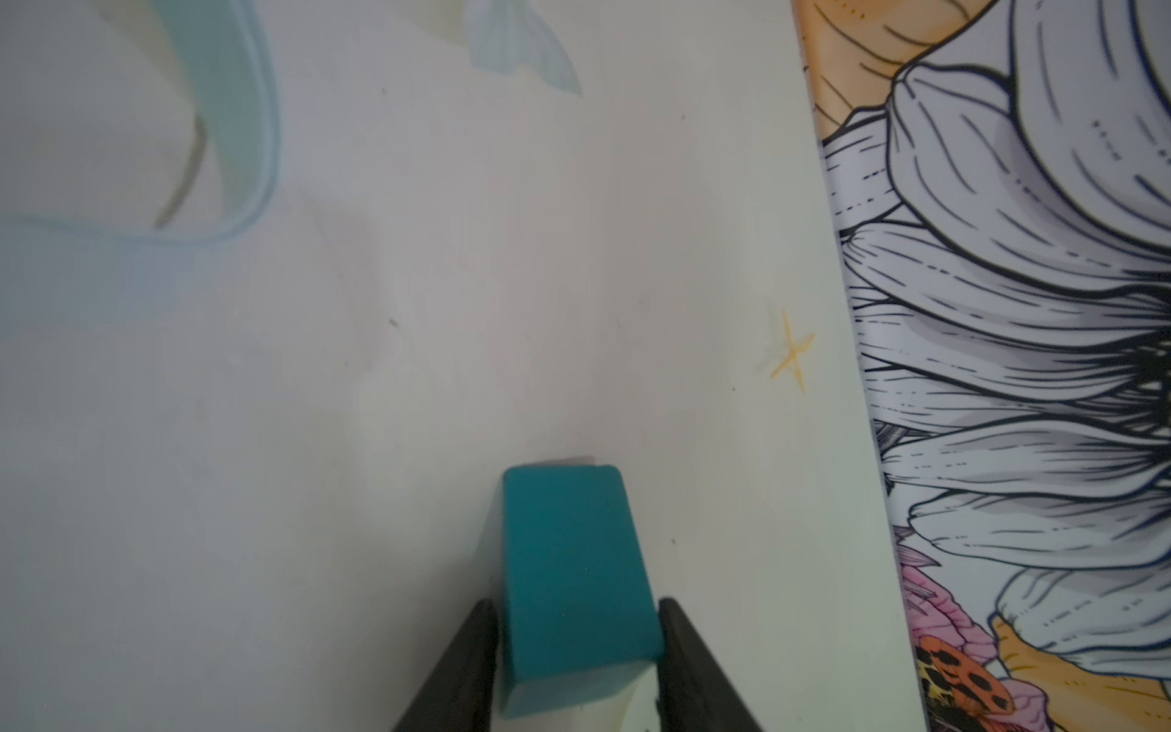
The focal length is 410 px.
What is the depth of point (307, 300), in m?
0.07
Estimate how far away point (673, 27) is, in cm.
12.5
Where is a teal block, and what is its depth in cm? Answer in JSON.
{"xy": [583, 634], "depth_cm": 7.5}
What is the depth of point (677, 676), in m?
0.07
